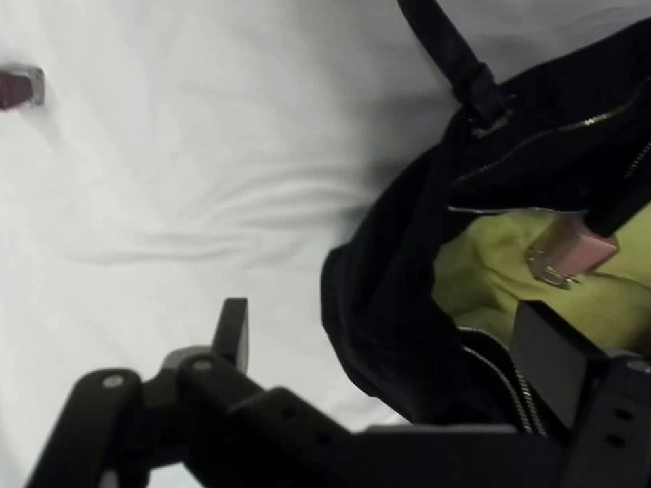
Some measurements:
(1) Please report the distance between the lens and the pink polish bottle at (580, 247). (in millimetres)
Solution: 303 mm
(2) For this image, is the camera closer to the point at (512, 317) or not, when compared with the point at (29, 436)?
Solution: Yes
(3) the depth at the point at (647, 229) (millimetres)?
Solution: 318 mm
